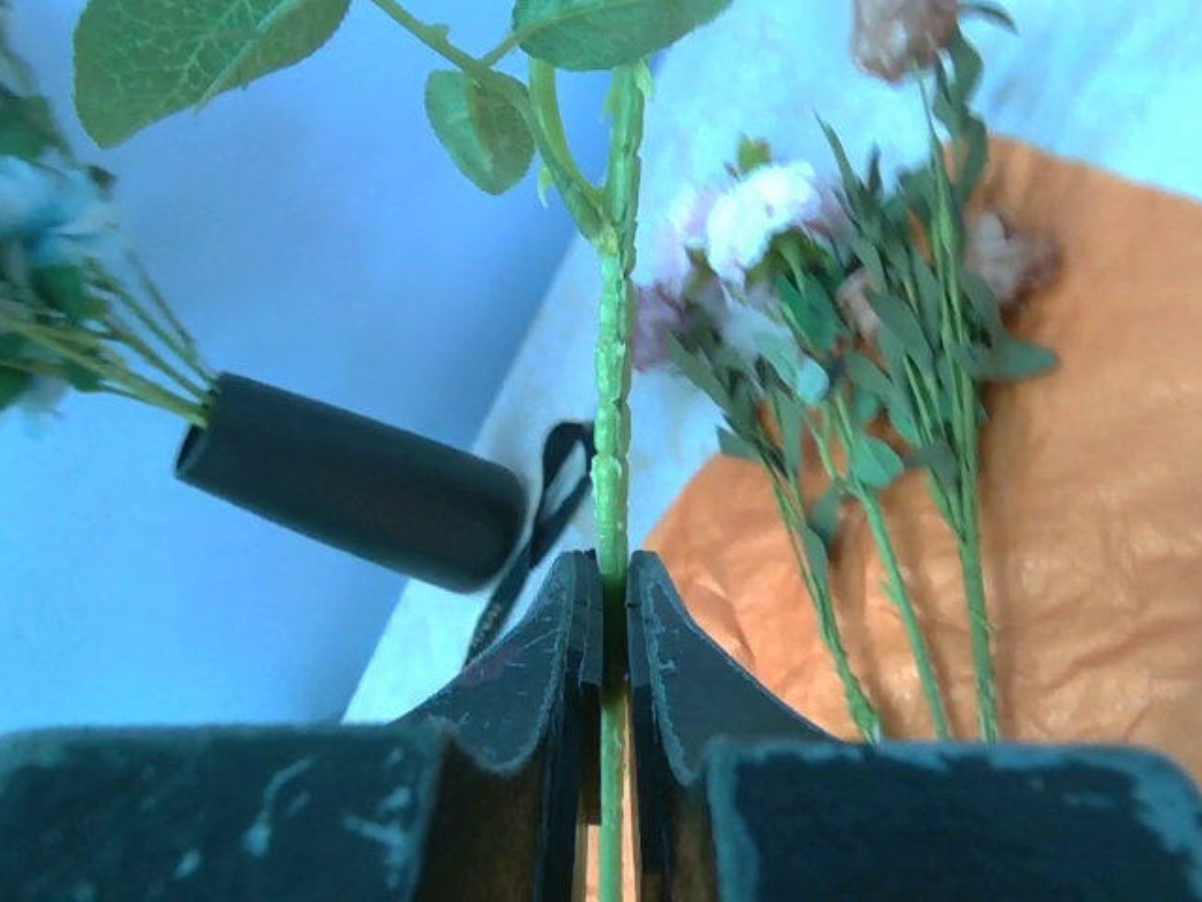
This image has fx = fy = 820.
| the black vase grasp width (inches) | 3 |
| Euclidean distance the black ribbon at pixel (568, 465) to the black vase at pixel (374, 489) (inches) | 5 |
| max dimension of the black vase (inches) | 8 |
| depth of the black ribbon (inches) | 22 |
